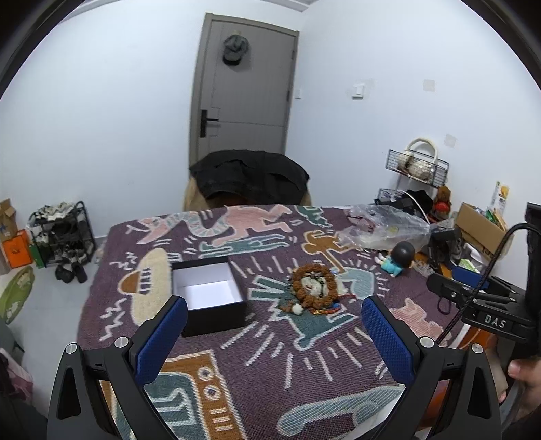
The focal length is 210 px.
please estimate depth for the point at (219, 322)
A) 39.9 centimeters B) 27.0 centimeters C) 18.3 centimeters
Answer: B
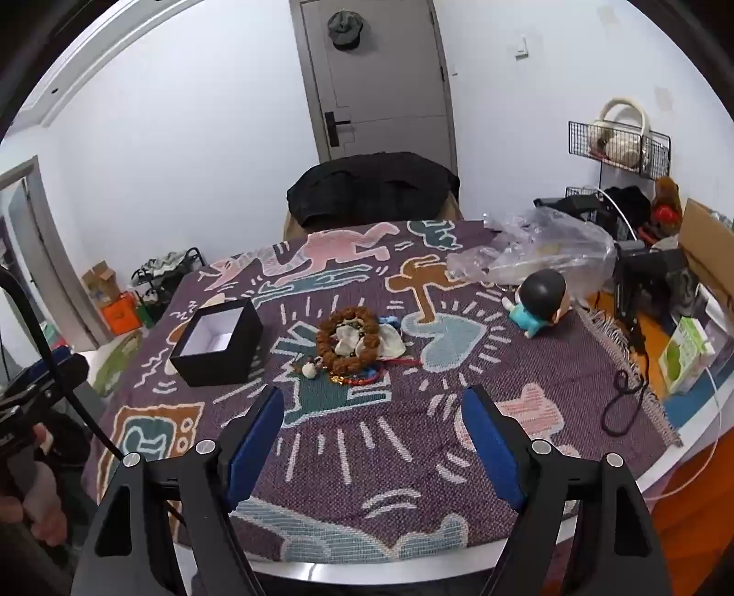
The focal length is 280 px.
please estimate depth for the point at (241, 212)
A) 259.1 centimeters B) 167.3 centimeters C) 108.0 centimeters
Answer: B
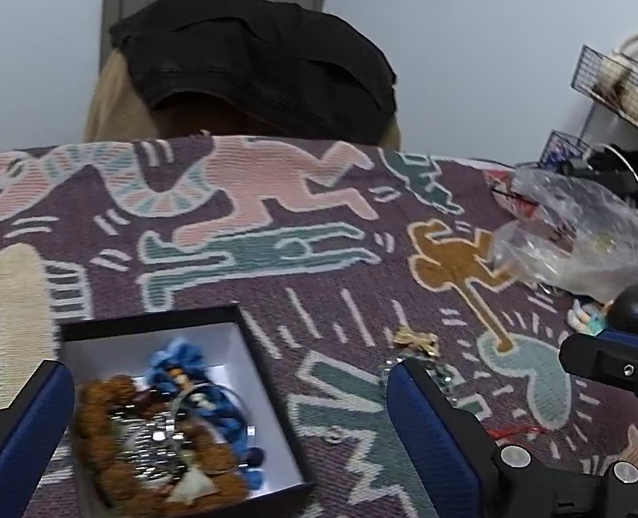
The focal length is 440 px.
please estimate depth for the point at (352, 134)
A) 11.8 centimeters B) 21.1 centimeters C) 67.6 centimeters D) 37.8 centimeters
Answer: C
